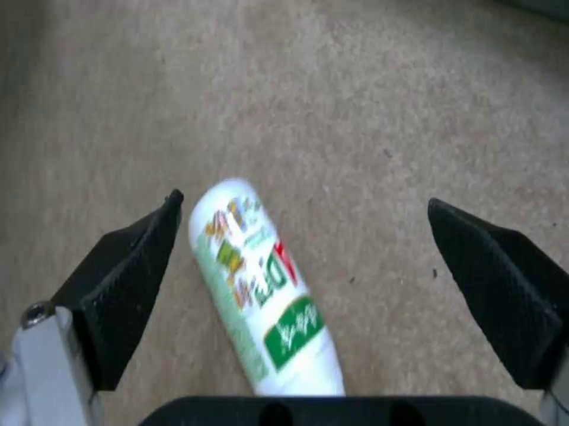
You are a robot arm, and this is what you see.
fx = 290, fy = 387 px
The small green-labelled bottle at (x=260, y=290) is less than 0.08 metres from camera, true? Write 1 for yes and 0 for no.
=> 0
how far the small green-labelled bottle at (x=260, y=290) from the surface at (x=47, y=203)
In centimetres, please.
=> Around 16.3 centimetres.
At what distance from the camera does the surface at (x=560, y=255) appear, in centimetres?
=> About 26.4 centimetres.
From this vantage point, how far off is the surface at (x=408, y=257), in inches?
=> I'd say 9.3 inches.
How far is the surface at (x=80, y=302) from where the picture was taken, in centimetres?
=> The surface at (x=80, y=302) sits about 7.4 centimetres away.
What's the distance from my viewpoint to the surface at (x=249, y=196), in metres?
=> Around 0.176 metres.
